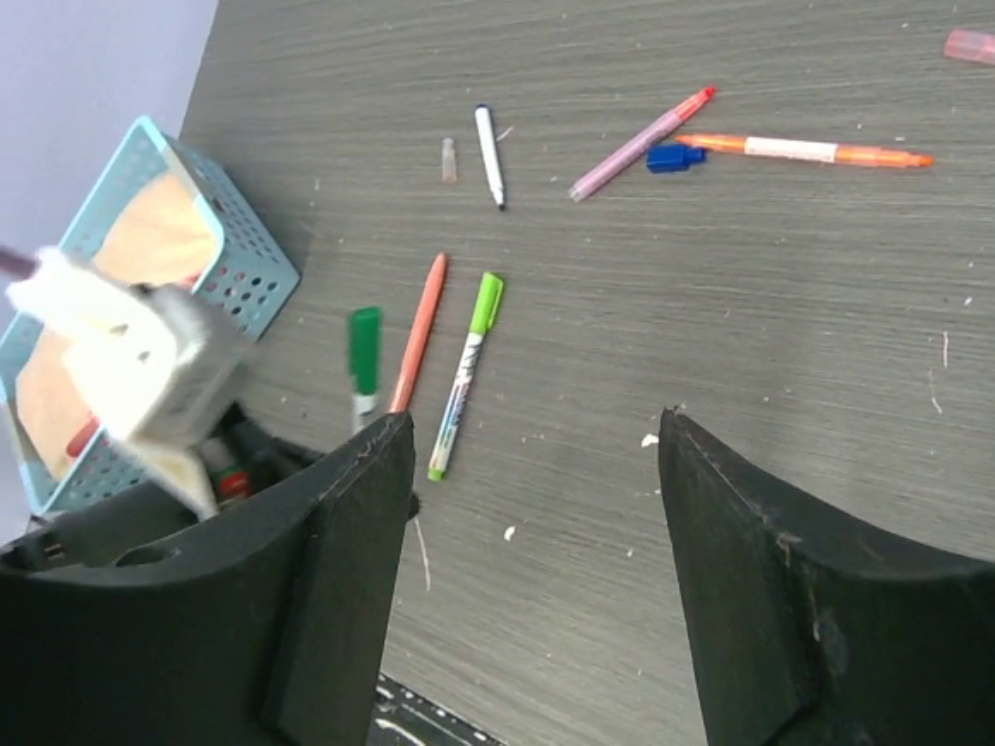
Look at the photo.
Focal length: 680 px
Prompt: If someone viewed this photo upside down, would the light green pen at (489, 292) look higher than the pink pen at (669, 120) to them?
Response: yes

Prompt: Which side of the pink pen at (669, 120) do I put my fingers on to slide it closer to the gripper, right or left, in the camera view?
Response: right

